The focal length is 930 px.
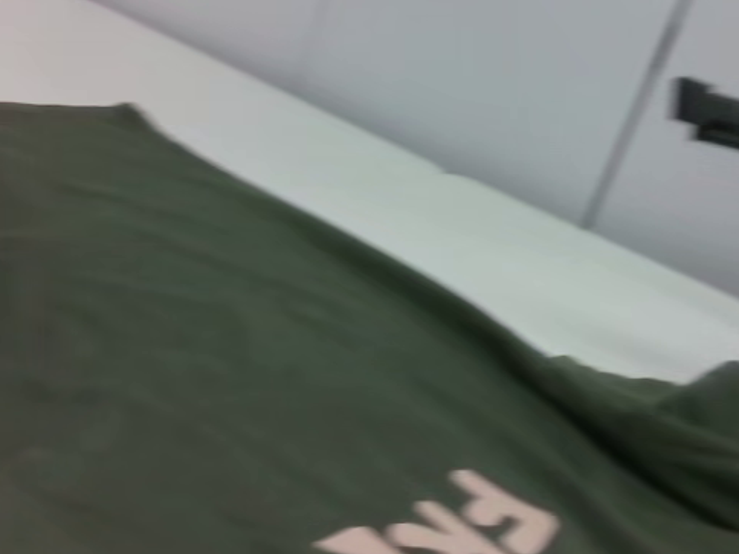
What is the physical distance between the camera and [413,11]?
0.998 metres

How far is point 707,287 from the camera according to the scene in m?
0.831

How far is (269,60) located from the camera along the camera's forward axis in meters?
1.103

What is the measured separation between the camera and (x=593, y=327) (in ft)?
2.098

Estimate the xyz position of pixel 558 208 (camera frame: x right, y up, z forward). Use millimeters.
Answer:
(194, 71, 950)

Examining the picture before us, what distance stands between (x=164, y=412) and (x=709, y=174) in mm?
655

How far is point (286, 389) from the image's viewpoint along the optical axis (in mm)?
421

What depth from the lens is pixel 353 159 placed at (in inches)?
34.36

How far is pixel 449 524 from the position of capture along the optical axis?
36.3cm

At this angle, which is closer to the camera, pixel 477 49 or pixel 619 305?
pixel 619 305

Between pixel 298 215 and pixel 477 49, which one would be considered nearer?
pixel 298 215

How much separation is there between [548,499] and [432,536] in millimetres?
73

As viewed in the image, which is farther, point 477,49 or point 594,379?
point 477,49

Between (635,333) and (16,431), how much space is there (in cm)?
44.6

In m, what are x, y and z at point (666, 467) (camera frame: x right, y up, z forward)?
(0.139, -0.089, 0.436)

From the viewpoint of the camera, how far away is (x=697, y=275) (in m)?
0.892

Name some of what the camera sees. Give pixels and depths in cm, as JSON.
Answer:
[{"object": "letters", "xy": [452, 541], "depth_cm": 35.3}]

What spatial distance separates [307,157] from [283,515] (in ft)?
1.722
